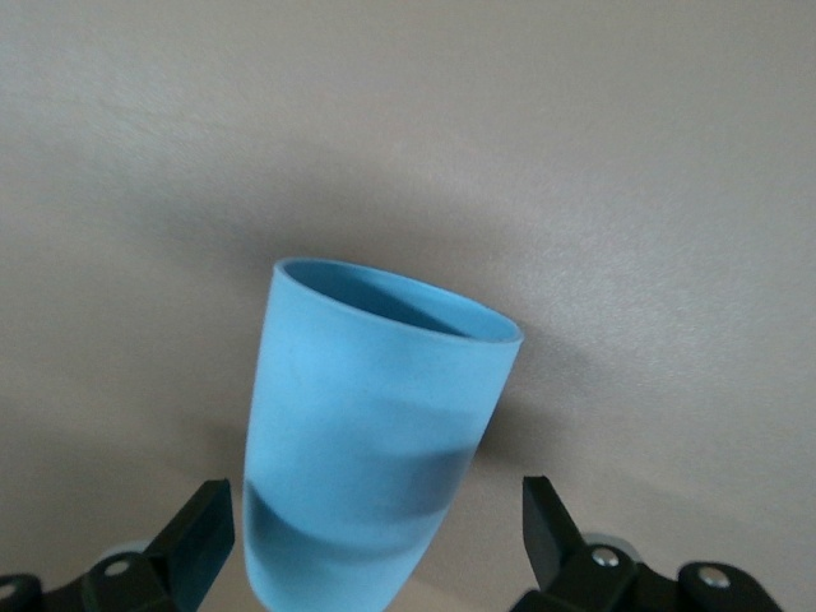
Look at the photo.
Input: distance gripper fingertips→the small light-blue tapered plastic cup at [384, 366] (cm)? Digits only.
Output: 6.1
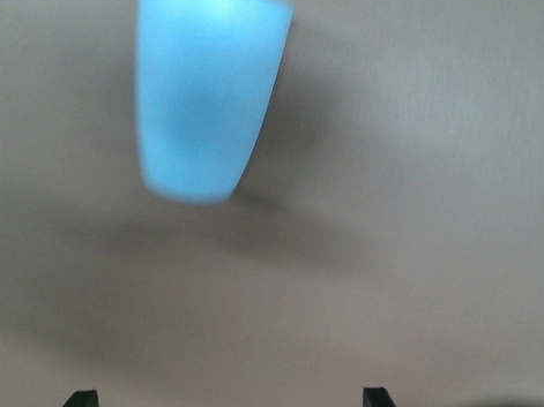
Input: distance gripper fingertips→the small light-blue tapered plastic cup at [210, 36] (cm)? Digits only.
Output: 15.4
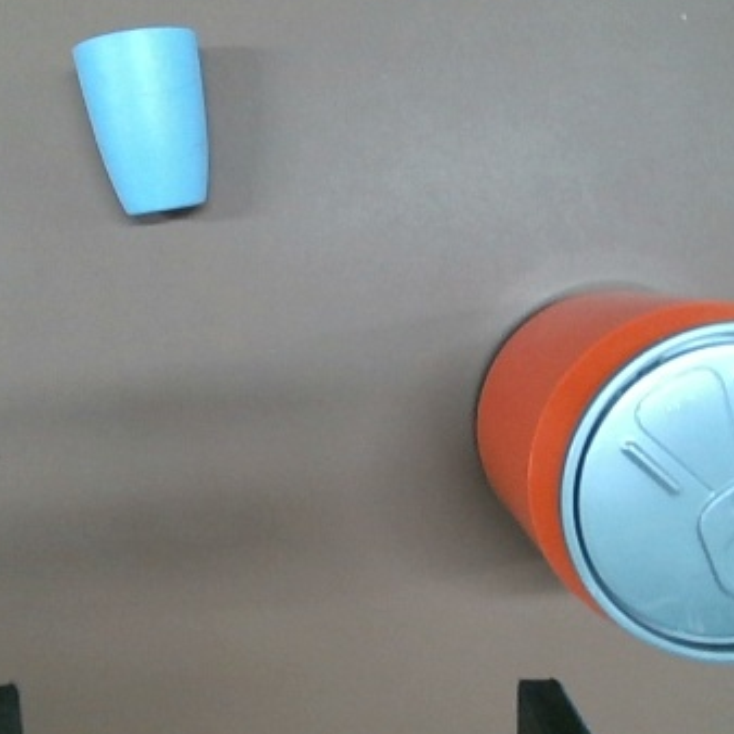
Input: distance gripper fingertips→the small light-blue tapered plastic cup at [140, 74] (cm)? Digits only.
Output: 43.6
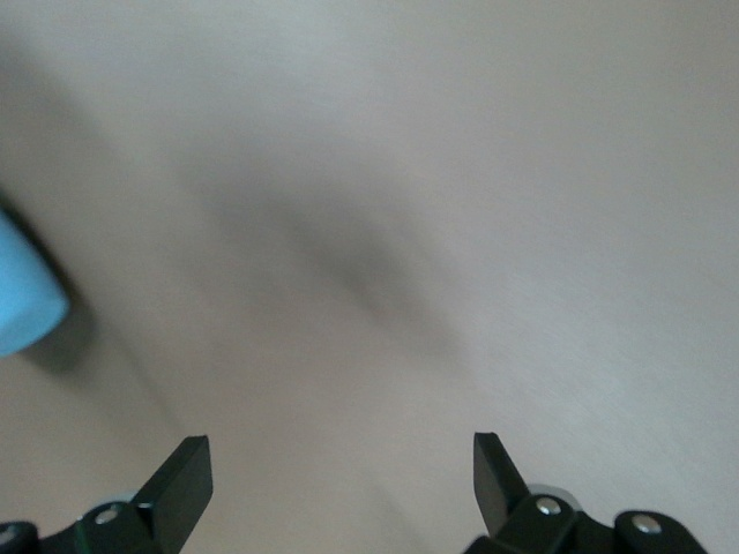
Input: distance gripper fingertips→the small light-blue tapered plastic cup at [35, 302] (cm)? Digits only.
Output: 21.9
